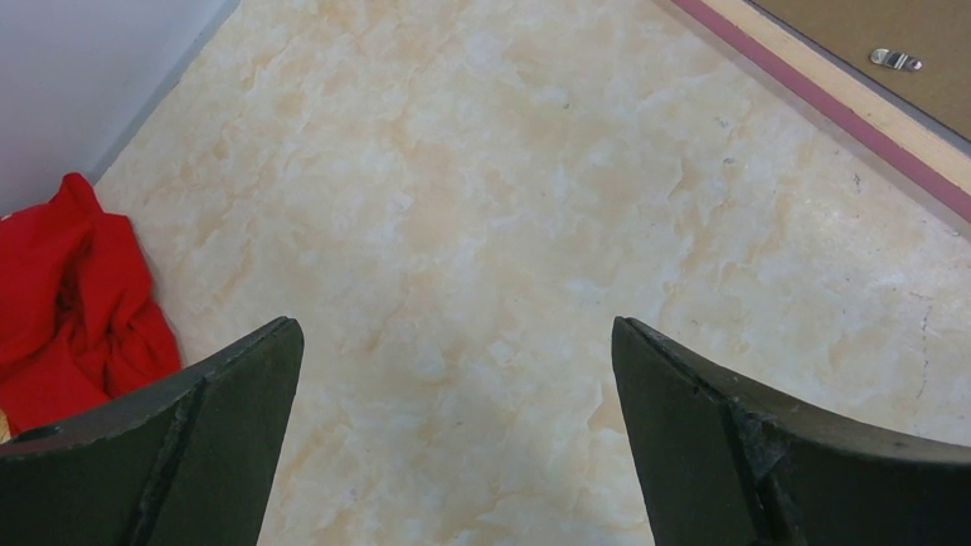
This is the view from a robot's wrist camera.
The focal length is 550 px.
the brown backing board near column 863, row 4 left/right from fingers (cm; positive means right): 24.5
end effector approach offset of the brown backing board near column 863, row 4 (cm): 24.5
